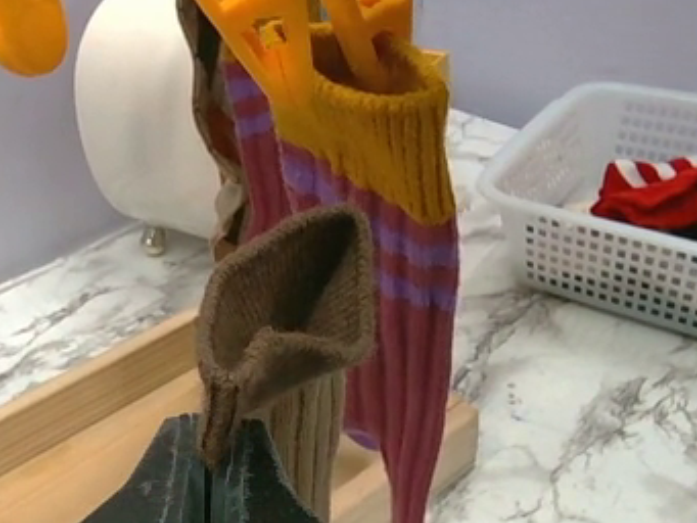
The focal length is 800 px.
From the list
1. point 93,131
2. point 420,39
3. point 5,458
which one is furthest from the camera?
point 420,39

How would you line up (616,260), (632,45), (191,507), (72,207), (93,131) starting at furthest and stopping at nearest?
1. (632,45)
2. (72,207)
3. (93,131)
4. (616,260)
5. (191,507)

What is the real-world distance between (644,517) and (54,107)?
61.2 cm

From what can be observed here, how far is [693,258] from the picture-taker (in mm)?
608

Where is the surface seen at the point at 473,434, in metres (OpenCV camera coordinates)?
(0.083, 0.117, 0.544)

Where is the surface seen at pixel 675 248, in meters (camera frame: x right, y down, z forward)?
(0.233, -0.008, 0.608)

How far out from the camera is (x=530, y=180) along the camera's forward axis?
0.76 m

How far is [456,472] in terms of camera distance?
0.55 metres

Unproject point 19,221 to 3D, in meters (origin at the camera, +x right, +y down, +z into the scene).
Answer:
(-0.327, -0.041, 0.771)

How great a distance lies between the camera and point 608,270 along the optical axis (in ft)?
2.18

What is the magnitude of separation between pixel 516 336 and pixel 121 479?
341mm

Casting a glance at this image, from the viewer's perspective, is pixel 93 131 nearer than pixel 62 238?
Yes

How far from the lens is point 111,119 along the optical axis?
68.8cm

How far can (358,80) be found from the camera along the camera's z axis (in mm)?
223

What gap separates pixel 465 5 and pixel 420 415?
84.1 centimetres

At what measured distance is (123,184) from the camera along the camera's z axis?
28.79 inches

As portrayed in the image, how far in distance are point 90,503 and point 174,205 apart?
28.8cm

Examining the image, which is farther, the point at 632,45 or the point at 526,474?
the point at 632,45

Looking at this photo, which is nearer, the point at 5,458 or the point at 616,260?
the point at 5,458

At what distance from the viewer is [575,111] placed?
2.671ft

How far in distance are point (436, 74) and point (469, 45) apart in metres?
0.89

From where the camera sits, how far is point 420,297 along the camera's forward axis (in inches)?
10.05

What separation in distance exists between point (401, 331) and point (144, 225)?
0.63 metres
